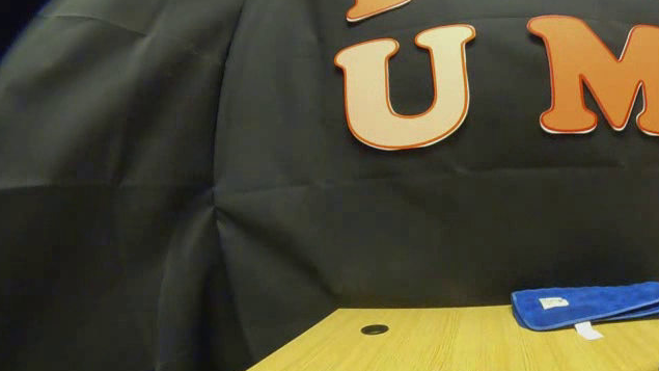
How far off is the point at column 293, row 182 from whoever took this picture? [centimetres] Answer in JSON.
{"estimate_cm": 75.4}
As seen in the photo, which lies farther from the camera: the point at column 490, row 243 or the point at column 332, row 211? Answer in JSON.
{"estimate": "point at column 332, row 211"}
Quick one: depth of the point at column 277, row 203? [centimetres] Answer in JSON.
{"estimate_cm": 76.2}
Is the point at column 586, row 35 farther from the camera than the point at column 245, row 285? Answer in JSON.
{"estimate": false}
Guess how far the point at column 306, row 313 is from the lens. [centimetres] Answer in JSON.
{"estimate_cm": 74.3}
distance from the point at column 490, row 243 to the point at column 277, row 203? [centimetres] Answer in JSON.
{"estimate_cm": 47.5}
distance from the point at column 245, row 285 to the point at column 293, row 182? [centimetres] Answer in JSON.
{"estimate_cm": 30.2}
